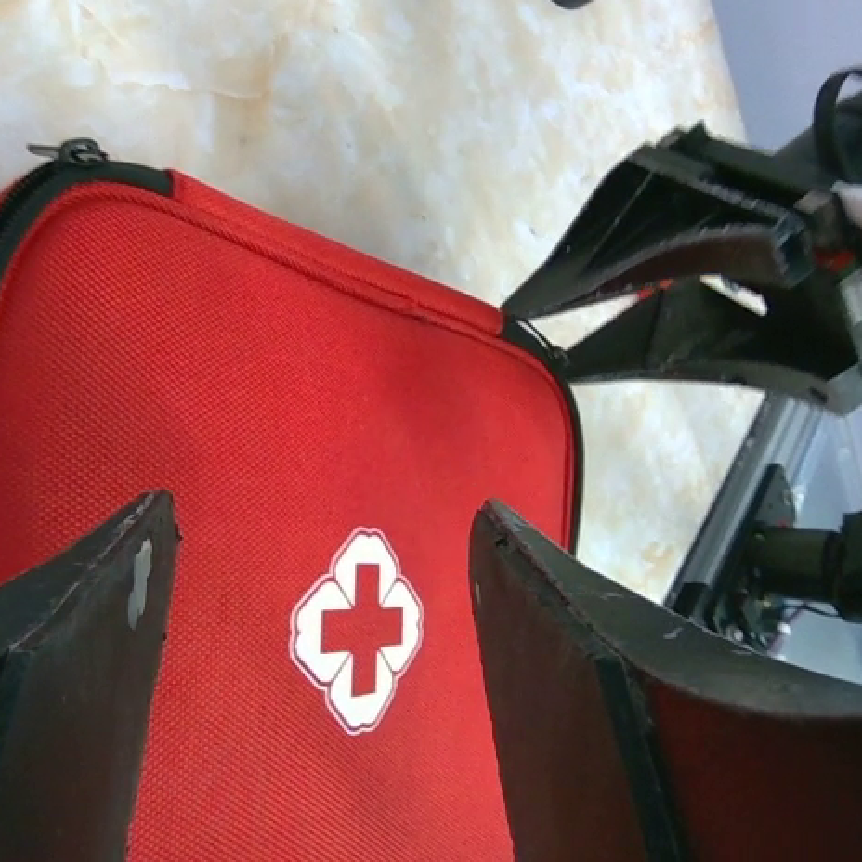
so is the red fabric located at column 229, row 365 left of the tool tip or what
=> yes
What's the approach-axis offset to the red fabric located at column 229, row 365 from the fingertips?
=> Around 7.2 centimetres forward.
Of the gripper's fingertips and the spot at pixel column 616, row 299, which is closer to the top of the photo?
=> The spot at pixel column 616, row 299 is closer to the top edge than the gripper's fingertips.
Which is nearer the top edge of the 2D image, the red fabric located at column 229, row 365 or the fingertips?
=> The red fabric located at column 229, row 365 is nearer the top of the 2D image than the fingertips.
